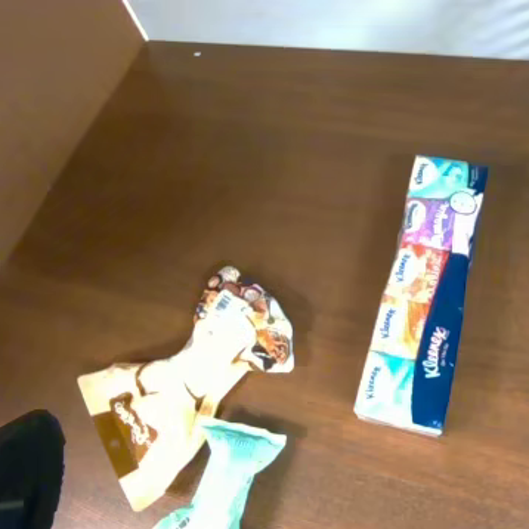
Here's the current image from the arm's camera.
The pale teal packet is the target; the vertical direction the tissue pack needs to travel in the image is down.
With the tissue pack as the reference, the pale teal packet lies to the left in the picture.
